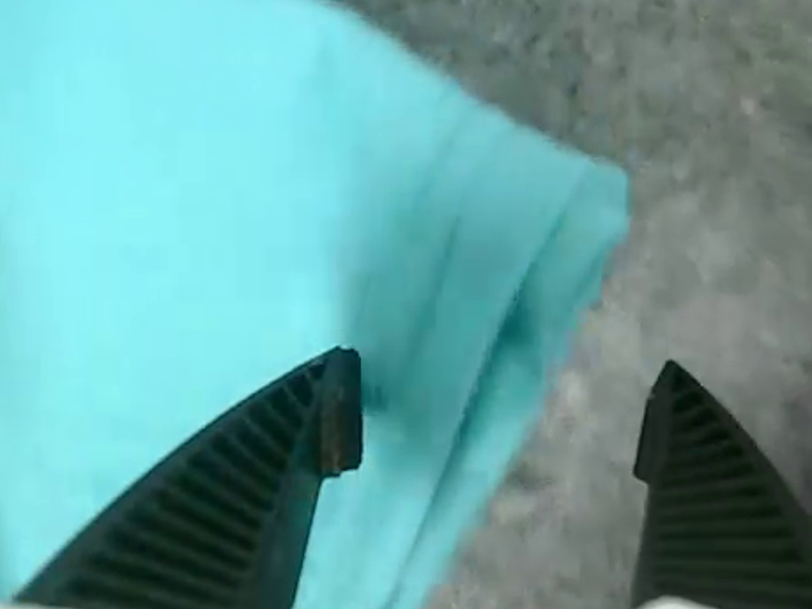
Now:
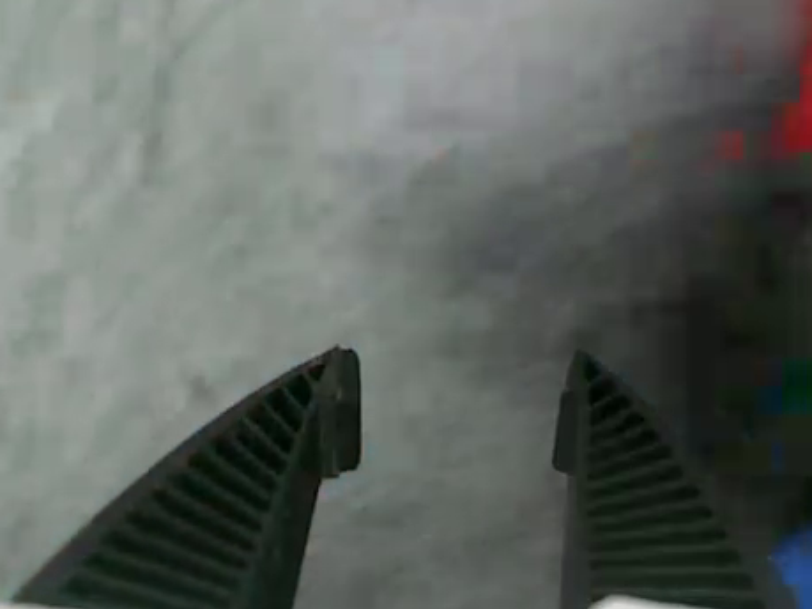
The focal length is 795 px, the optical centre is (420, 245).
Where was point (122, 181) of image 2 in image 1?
hidden
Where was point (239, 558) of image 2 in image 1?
on the gripper
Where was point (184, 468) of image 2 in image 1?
on the gripper
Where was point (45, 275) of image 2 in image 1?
out of view
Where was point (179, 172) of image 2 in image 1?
hidden
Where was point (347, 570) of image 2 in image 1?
out of view
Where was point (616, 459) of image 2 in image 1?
on the gripper
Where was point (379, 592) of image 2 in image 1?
out of view
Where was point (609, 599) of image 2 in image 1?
on the gripper
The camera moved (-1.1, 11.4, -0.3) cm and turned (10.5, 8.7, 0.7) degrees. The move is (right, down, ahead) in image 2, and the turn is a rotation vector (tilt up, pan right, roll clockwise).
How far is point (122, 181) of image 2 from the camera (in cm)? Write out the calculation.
Match in image 1: hidden, so can't triangulate
Estimated depth: about 16.2 cm
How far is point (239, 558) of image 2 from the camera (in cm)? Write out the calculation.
Match in image 1: it moves with the camera, so can't triangulate
Estimated depth: about 8.8 cm
